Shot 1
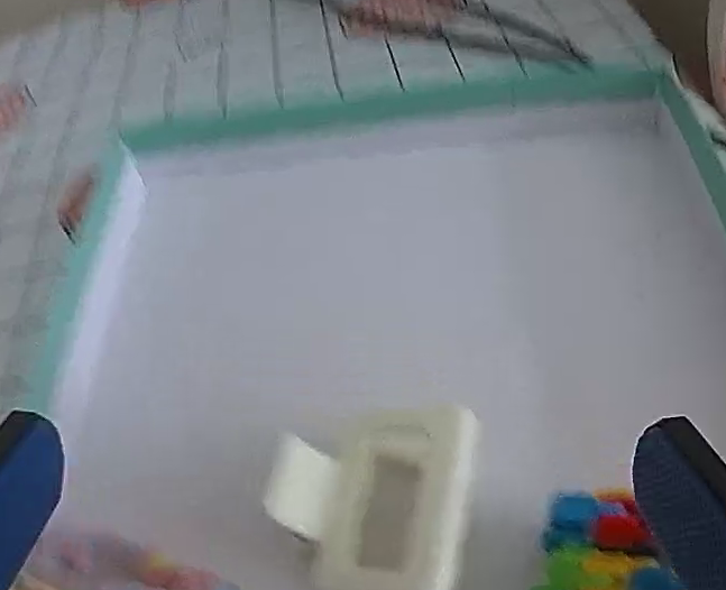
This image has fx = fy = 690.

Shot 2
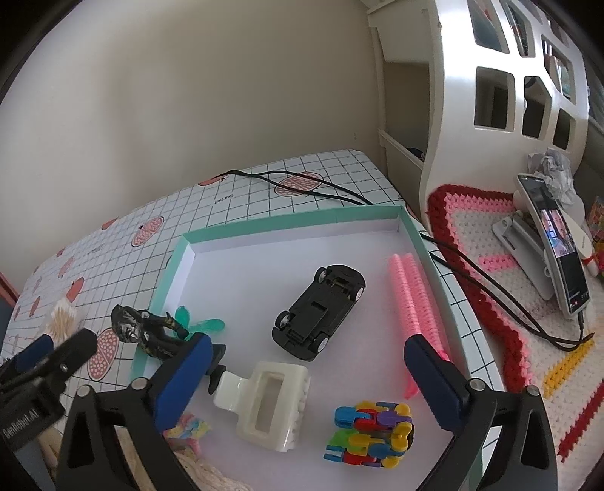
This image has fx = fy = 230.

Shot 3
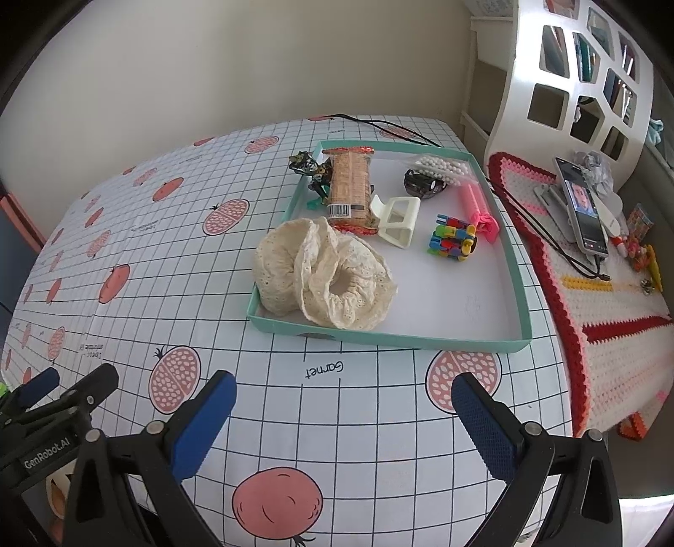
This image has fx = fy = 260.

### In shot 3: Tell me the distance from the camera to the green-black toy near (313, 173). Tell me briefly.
Maybe 27 cm.

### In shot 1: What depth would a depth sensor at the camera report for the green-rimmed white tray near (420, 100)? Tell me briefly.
Close to 26 cm.

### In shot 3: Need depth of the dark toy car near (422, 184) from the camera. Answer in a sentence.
The dark toy car near (422, 184) sits about 26 cm away.

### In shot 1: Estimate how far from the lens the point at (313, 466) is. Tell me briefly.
Roughly 17 cm from the viewpoint.

